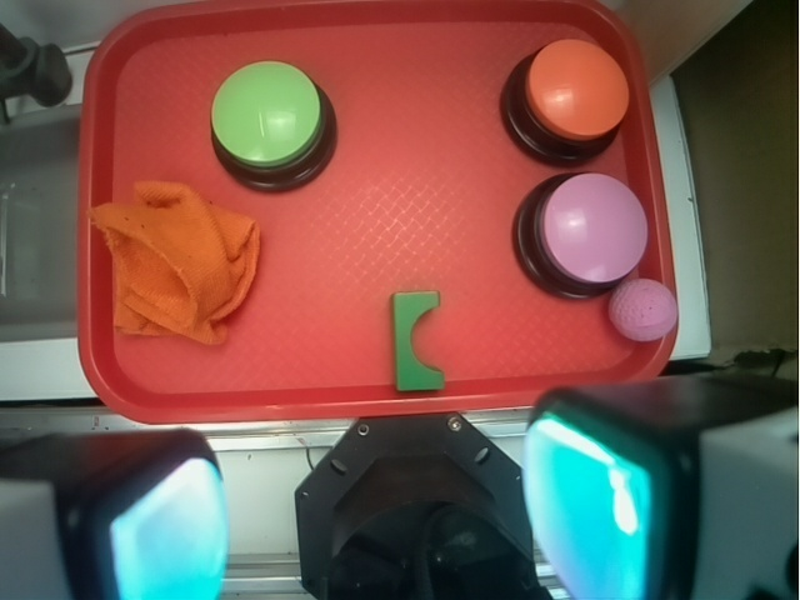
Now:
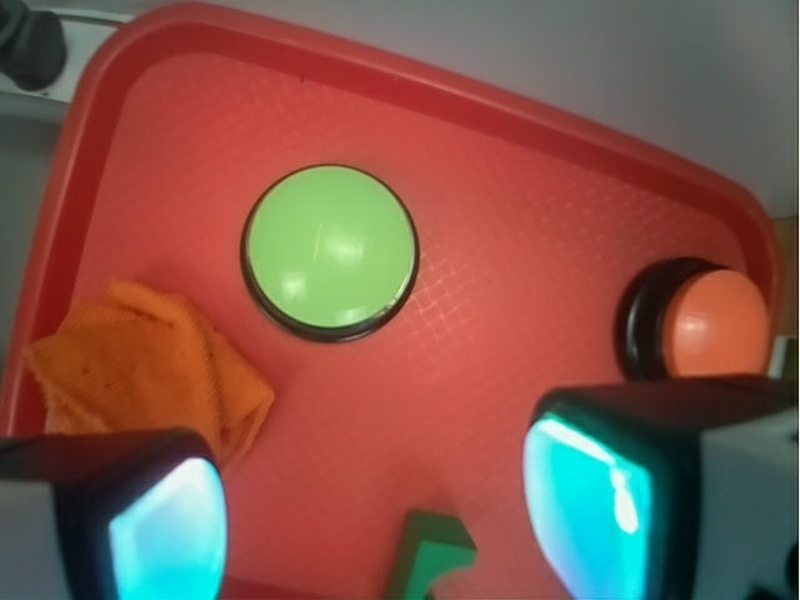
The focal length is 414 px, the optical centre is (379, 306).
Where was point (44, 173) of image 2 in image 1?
[76, 150]
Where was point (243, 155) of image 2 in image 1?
[200, 92]
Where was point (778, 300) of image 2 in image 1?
[637, 60]
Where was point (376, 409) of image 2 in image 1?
[340, 229]
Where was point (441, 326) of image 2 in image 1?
[369, 158]
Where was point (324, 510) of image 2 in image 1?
[324, 314]
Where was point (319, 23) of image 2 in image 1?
out of view
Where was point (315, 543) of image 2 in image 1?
[325, 342]
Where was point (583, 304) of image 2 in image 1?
[472, 112]
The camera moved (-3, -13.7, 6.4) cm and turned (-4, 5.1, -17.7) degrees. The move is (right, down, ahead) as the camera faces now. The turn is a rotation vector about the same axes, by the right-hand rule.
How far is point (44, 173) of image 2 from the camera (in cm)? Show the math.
Same point in image 1: (76, 150)
Lens distortion: too large to triangulate
Depth ≈ 20.2 cm
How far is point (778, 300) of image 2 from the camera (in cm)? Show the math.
Same point in image 1: (637, 60)
Lens distortion: too large to triangulate
Depth ≈ 23.2 cm
